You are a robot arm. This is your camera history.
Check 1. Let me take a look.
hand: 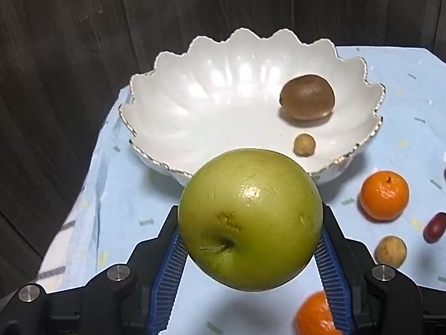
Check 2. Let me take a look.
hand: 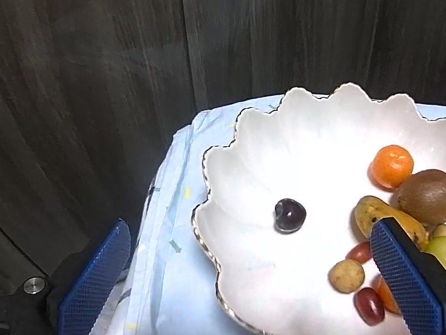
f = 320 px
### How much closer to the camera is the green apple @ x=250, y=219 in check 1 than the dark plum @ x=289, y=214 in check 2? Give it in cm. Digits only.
18

